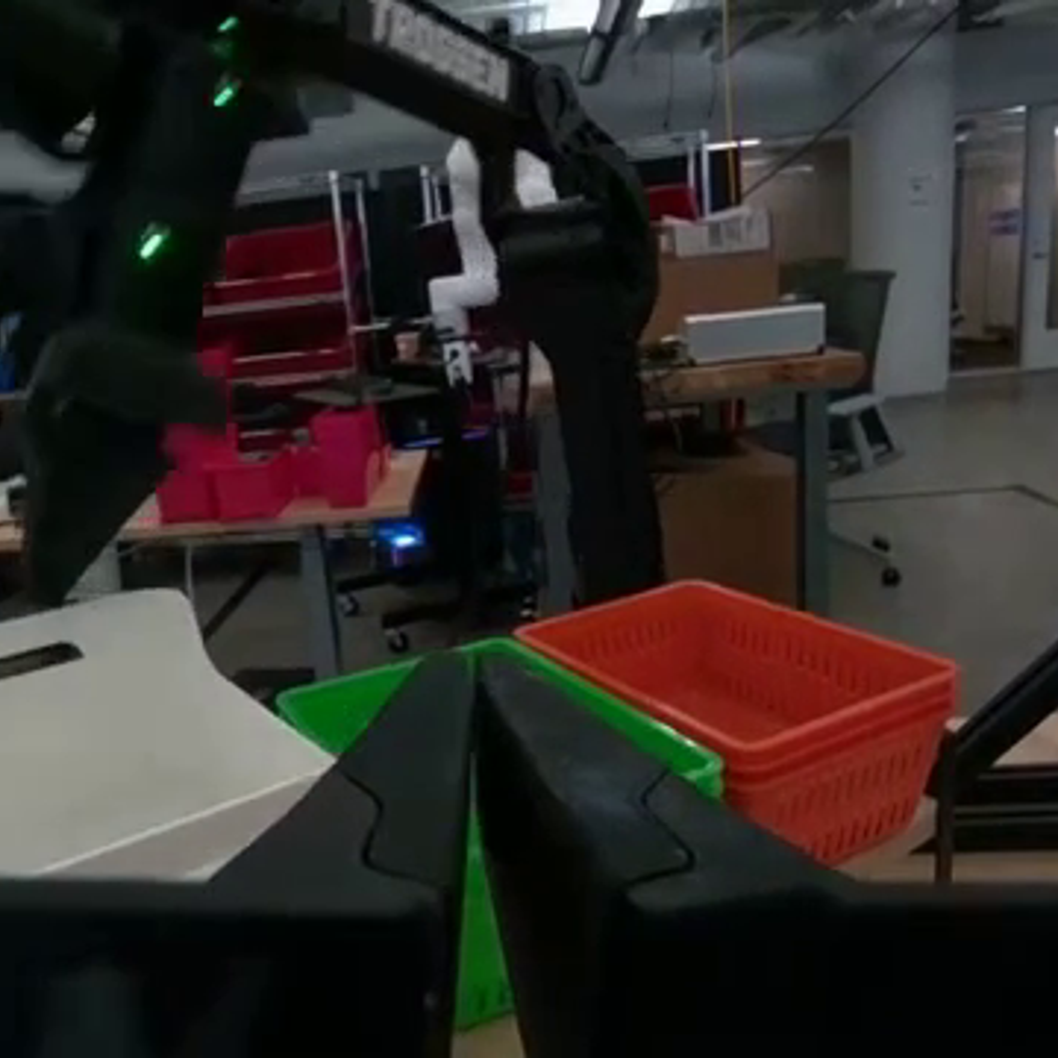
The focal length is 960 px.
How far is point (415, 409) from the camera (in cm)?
319.6
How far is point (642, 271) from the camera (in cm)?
52.5
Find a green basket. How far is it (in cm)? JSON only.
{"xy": [336, 706], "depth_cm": 41.3}
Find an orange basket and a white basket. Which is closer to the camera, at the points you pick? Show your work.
Orange basket: at (806, 674), depth: about 41.9 cm
White basket: at (101, 765), depth: about 38.1 cm
Depths: 38.1 < 41.9
Closer: white basket
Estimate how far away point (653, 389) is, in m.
2.071
